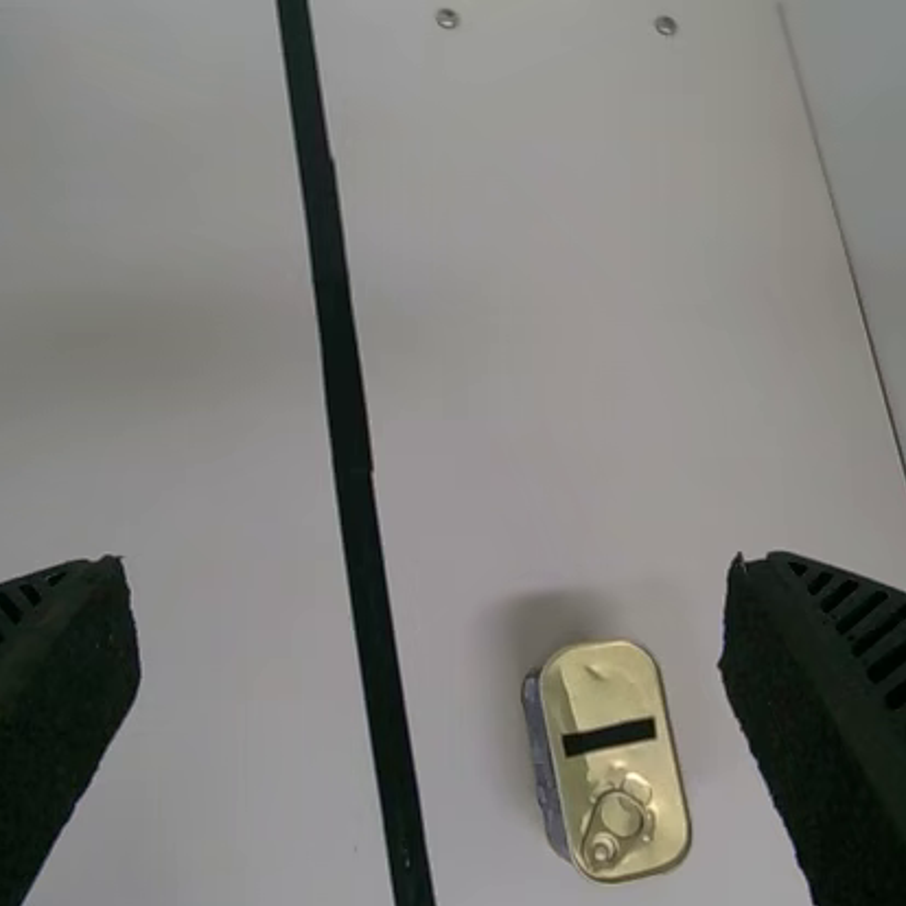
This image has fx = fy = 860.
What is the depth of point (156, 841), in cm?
36.8
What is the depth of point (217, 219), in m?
0.443
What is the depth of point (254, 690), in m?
0.391
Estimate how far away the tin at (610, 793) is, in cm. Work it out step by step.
Real span ≈ 10.0 cm
Edge pixels: (581, 645), (628, 881)
Apparent span = √((628 − 581)² + (881 − 645)²) = 241 px
Depth = focal length × real span ÷ apparent span = 860 × 10.0 ÷ 241 = 35.7 cm
